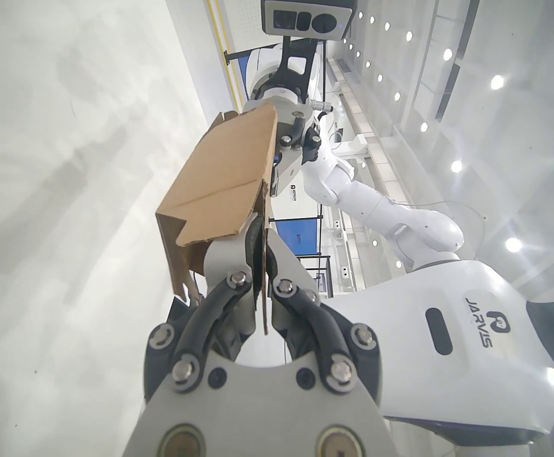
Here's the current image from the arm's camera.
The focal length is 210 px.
Comparing point (399, 156) and the cardboard wall seen at (226, 182), the more distant object is point (399, 156).
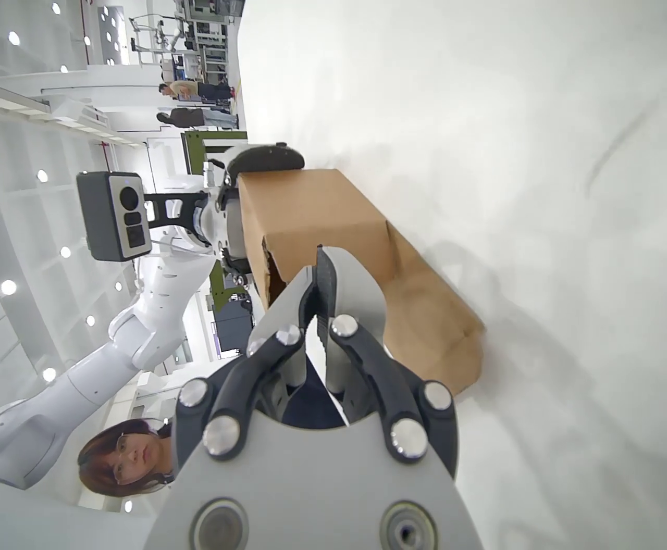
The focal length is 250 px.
Comparing point (530, 376) and the carton seen at (312, 208), the more distant object is the carton seen at (312, 208).
